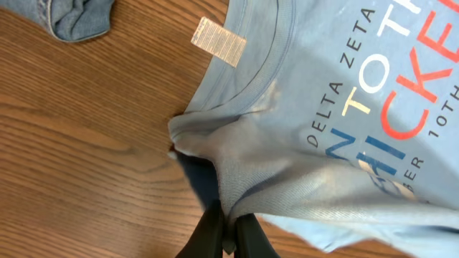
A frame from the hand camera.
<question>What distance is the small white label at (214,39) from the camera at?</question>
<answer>22.0 cm</answer>
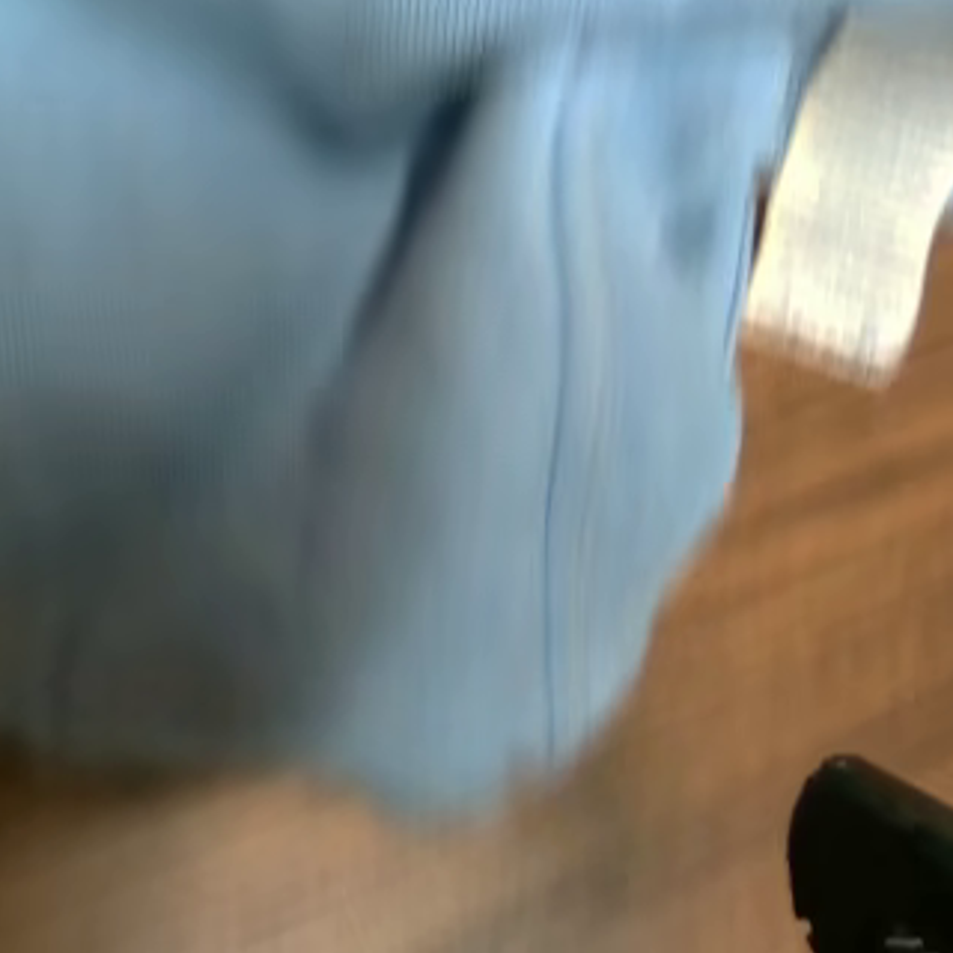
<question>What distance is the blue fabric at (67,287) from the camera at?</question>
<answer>10.9 cm</answer>
